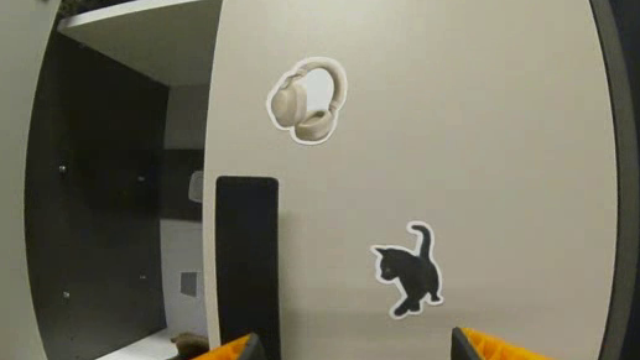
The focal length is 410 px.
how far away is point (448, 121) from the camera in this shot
21 centimetres.
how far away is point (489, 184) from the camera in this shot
21 centimetres.
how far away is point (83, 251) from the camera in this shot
42 centimetres.
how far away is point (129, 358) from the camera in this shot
43 centimetres.
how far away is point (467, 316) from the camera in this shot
20 centimetres.
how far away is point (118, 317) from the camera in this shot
48 centimetres.
